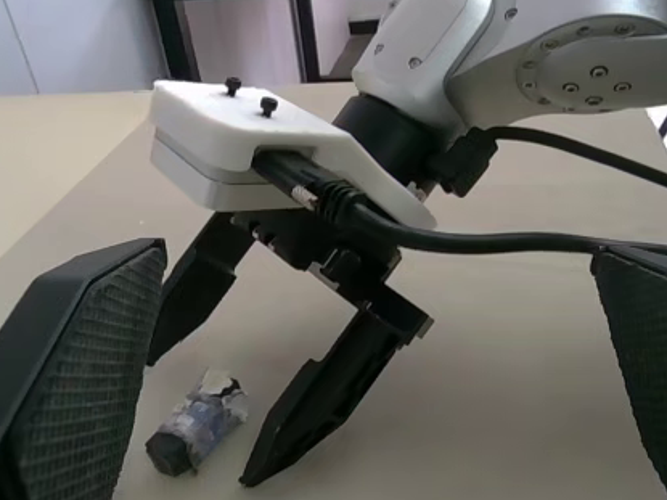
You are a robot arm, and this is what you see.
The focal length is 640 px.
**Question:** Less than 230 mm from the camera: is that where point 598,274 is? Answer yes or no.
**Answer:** yes

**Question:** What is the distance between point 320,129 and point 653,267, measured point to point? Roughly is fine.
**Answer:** 116 mm

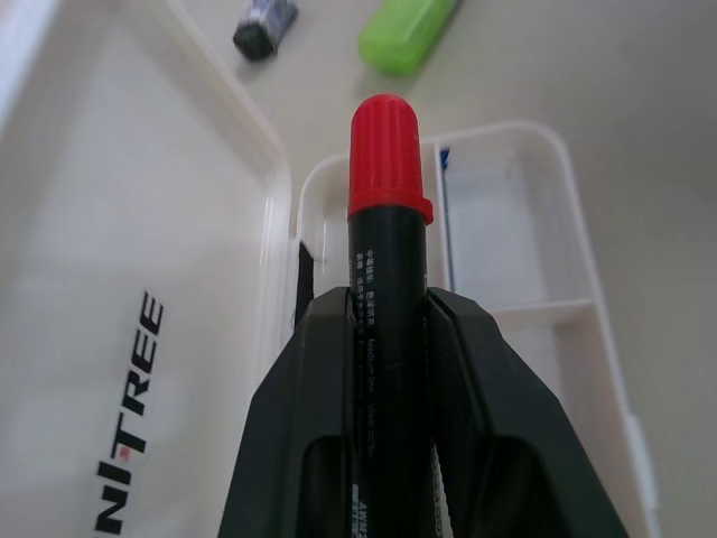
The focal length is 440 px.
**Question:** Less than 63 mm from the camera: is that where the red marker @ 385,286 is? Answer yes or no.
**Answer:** no

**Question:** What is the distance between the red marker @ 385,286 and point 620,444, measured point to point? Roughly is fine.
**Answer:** 74 mm

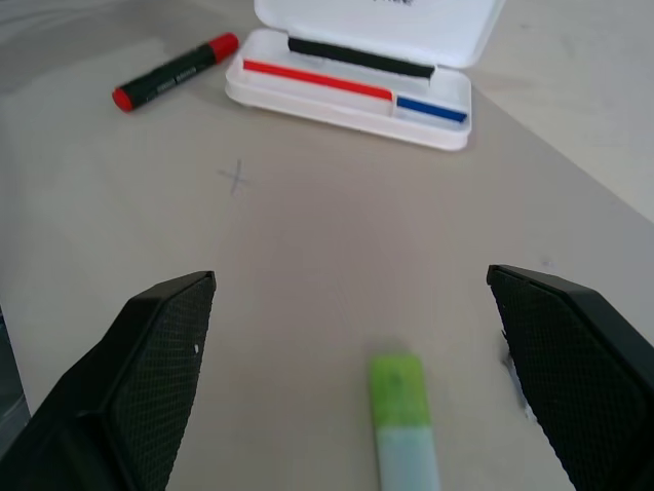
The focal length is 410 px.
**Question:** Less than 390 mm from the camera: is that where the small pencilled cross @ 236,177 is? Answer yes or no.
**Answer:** yes

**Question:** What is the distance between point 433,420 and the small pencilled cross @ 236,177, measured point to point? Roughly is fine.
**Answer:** 193 mm

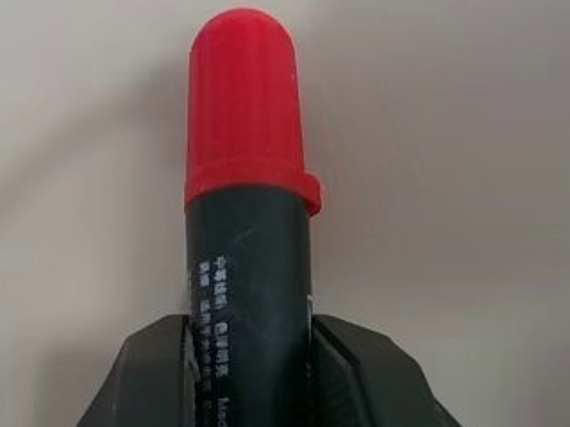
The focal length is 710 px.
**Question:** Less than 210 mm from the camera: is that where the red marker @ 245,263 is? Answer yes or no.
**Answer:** yes

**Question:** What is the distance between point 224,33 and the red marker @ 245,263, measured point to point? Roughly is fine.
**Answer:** 39 mm

